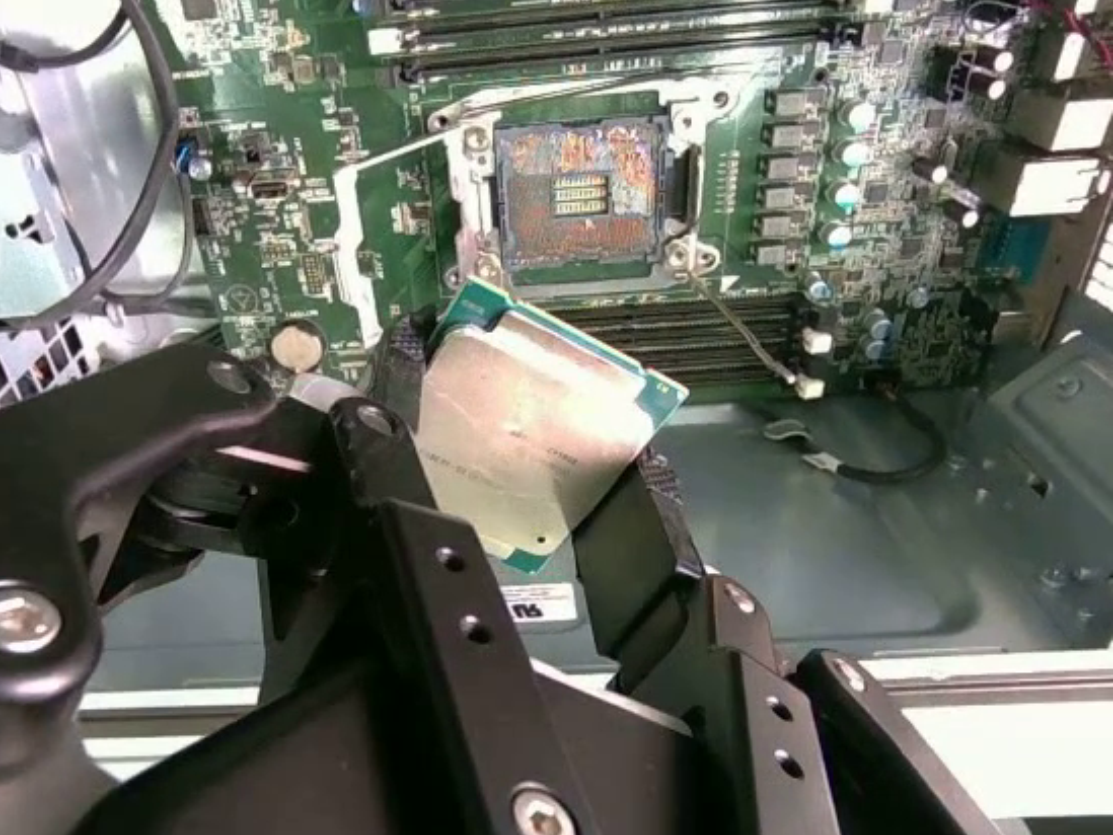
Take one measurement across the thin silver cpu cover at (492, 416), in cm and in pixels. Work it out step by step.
Physical span ≈ 4.0 cm
Endpoints: (426, 378), (611, 484)
Span in pixels = √((611 - 426)² + (484 - 378)²) = 213 px
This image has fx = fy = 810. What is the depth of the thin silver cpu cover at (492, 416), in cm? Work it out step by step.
Distance = focal length · physical span / span in pixels = 810 · 4.0 / 213 = 15.2 cm
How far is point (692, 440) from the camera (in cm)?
32.6
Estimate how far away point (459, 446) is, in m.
0.15
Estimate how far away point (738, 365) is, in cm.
32.2
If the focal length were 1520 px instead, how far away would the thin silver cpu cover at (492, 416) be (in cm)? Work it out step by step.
Distance = focal length · physical span / span in pixels = 1520 · 4.0 / 213 = 28.5 cm
